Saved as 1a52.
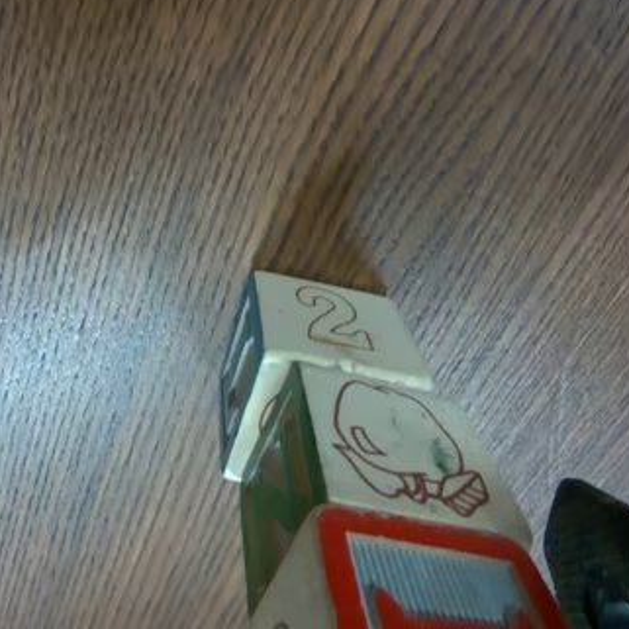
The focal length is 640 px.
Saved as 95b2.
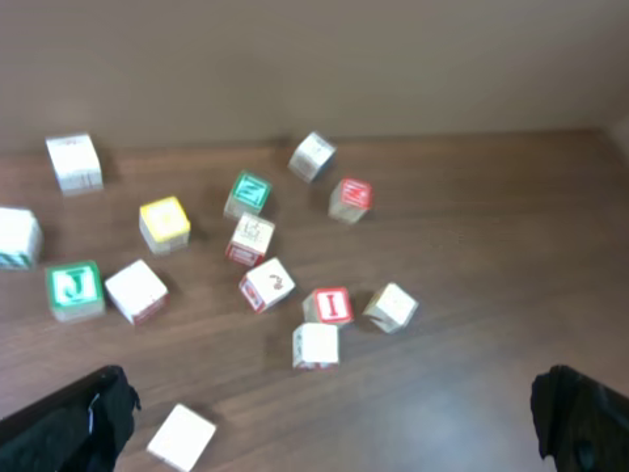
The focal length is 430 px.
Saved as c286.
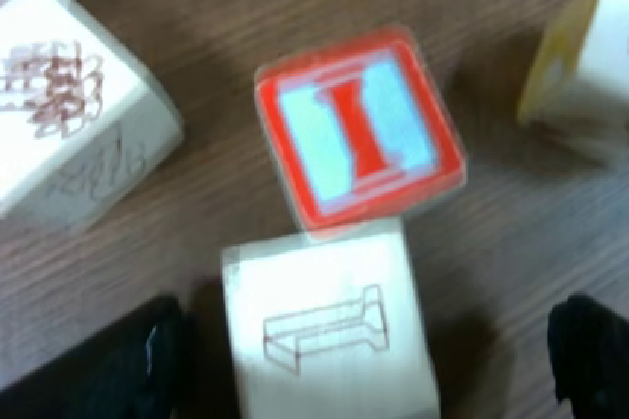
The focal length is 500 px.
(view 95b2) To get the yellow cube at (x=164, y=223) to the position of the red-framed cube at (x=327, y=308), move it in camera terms 0.132 metres to the right, 0.073 metres down and 0.023 metres forward.
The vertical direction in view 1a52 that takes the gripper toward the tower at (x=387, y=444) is up.
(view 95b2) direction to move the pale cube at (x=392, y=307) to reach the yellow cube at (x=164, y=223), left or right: left
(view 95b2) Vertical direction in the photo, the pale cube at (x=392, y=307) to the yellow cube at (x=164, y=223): up.
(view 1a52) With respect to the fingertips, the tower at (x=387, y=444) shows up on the right side of the frame.
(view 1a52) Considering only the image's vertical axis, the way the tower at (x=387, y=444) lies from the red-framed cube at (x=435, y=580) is up.
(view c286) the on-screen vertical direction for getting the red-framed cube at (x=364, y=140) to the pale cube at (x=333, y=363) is down
